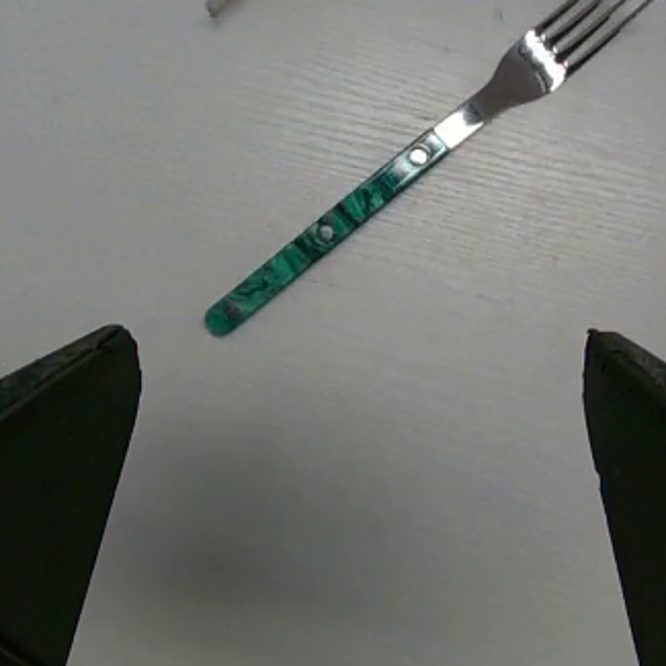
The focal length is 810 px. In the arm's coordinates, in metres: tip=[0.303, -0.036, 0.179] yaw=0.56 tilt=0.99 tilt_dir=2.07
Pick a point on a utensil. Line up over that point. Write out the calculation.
Utensil: at (554, 50)
Going straight down, the gripper lands at: (338, 343)
Error right in the picture ≈ 0.085 m
Error up in the picture ≈ 0.117 m
Picture right, in the arm's axes = (cos(yaw), sin(yaw)) = (cos(0.56), sin(0.56)) = (0.847, 0.531)
Picture up, in the arm's axes = (-sin(yaw), cos(yaw)) = (-0.531, 0.847)
Move = error right · picture right + error up · picture up = 0.085 · (0.847, 0.531) + 0.117 · (-0.531, 0.847) = (0.010, 0.144) m
Target = tip + move = (0.303, -0.036) + (0.010, 0.144) = (0.313, 0.108) m
Length of the move = √(0.010² + 0.144²) = 0.144 m
Lined up before moving (within 0.02 m)? 0.144 ≥ 0.02, so no
